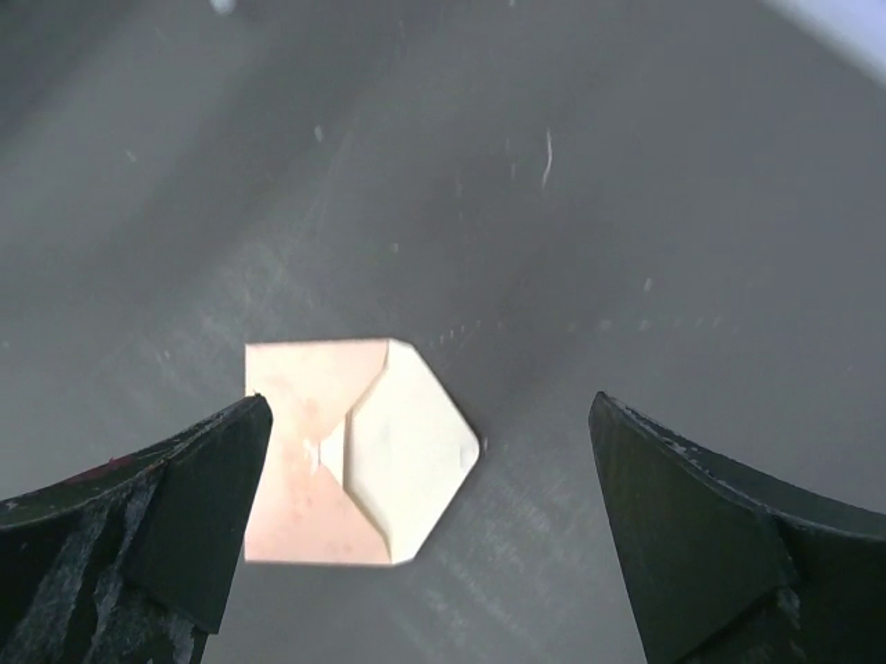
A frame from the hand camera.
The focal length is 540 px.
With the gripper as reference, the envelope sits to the left.
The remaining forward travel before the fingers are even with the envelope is 110 millimeters.
